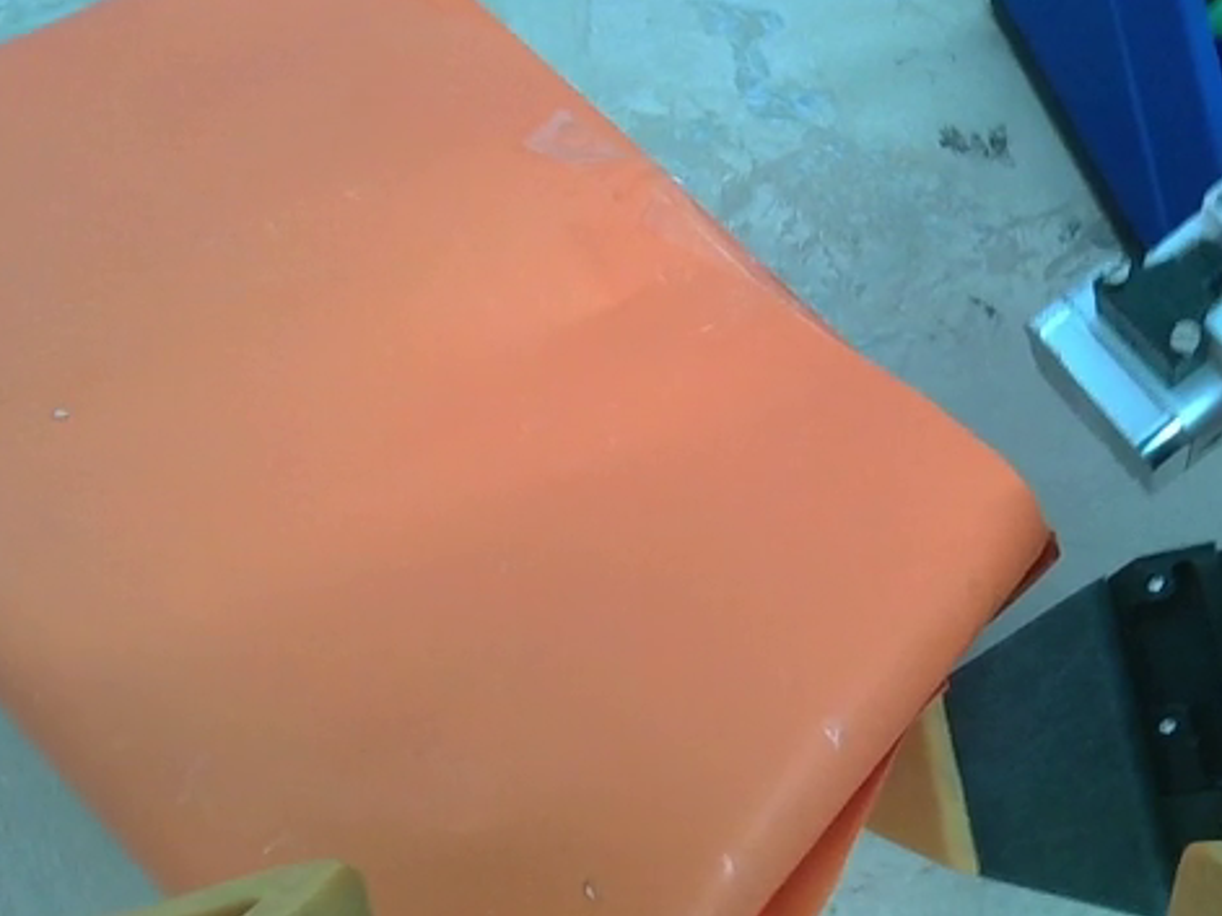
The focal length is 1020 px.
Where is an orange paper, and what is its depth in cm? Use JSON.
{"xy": [426, 507], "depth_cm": 16.3}
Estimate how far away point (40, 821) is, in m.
0.194
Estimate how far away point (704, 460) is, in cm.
17.8
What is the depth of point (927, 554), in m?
0.178
